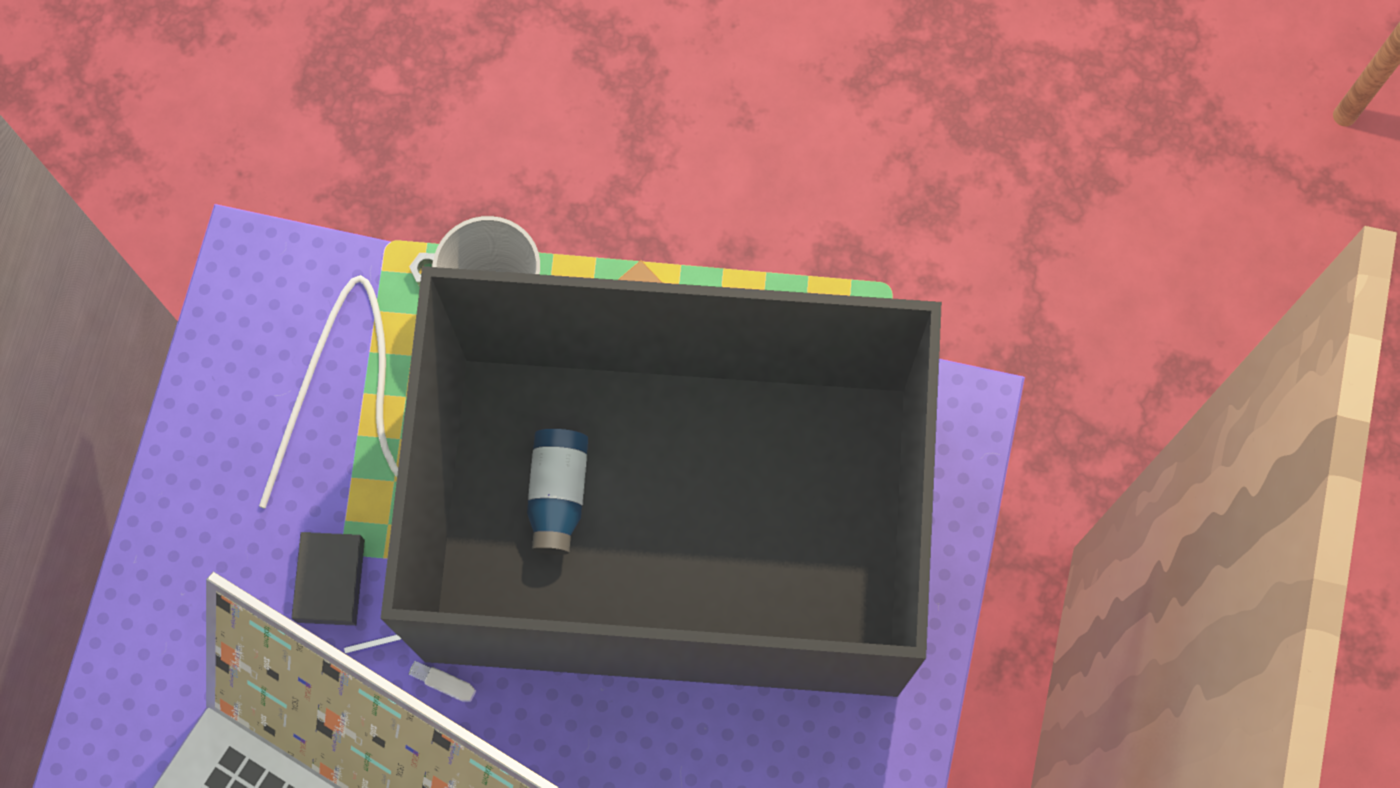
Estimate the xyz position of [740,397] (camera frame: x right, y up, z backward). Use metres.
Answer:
(0.034, -0.003, -1.643)

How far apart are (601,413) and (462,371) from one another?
0.120 m

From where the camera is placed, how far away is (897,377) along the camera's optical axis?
5.267 ft

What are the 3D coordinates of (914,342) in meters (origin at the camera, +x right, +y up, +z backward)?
(0.164, 0.039, -1.511)

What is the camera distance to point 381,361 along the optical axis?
165.1cm

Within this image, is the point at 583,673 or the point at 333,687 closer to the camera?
the point at 333,687

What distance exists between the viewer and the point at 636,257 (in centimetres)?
233.7

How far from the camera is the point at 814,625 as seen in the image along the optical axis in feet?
5.221

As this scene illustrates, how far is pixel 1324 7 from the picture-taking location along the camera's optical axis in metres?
2.418

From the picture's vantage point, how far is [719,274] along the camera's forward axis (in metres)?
1.675

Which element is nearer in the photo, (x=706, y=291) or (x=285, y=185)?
(x=706, y=291)

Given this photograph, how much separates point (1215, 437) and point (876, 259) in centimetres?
81.8

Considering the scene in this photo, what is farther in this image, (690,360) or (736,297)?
(690,360)

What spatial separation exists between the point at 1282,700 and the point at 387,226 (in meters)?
1.419

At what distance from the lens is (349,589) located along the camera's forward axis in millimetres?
1582

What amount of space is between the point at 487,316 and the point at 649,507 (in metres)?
0.216

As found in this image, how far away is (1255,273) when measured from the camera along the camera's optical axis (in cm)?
232.6

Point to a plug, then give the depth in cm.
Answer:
[443, 682], 157.1 cm
